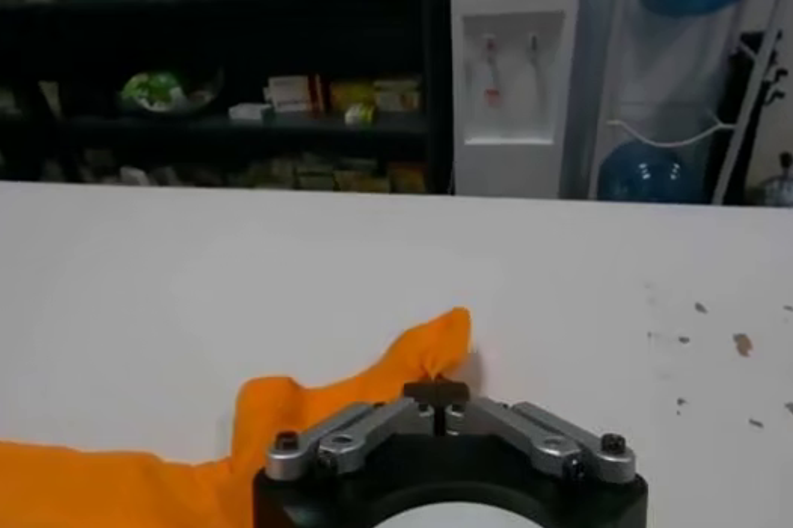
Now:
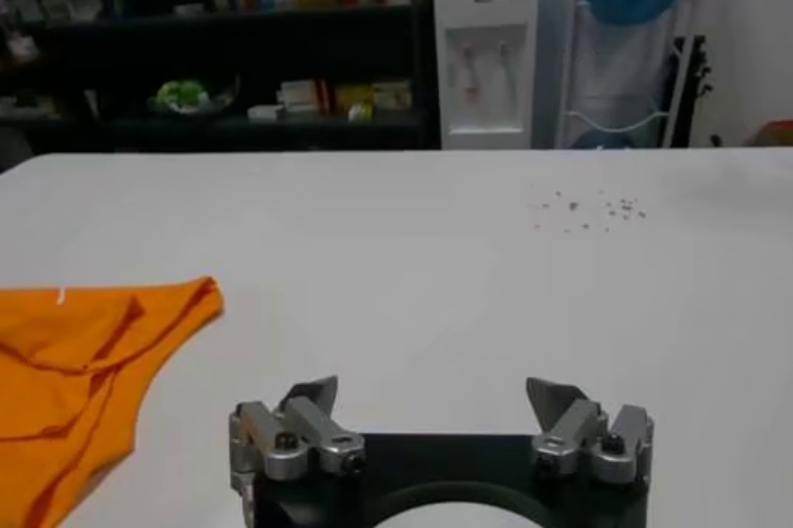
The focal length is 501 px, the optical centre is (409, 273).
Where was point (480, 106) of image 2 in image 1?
[502, 112]
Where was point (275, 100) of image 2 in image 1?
[261, 97]
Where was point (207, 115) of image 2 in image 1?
[182, 114]
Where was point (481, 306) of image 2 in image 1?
out of view
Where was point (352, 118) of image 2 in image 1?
[349, 121]
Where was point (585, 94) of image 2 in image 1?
[626, 99]
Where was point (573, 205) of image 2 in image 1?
[743, 348]
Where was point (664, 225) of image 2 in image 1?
out of view
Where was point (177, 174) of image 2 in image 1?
[40, 225]
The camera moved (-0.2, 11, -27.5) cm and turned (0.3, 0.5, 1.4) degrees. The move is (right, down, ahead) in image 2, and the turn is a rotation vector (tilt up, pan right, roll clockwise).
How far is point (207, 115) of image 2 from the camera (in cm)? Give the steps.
Match in image 1: (182, 114)
Lens distortion: small
Without the rotation = (182, 114) rotated by (-0.3, -0.5, -1.4) degrees = (173, 122)
Shift in x = 173 - 207 = -34 px
Pixels from centre = 173 - 409 = -236 px
Depth = (focal length · move right - pixels from centre · move ahead) / shift = (501 · (-0.2) - (-236) · (-27.5)) / (-34) = (-100.2 - 6490) / (-34) = -6590.2 / (-34) = 193.8 cm
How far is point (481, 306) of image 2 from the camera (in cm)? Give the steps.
Match in image 1: out of view, so can't triangulate
Estimated depth ≈ 42.0 cm
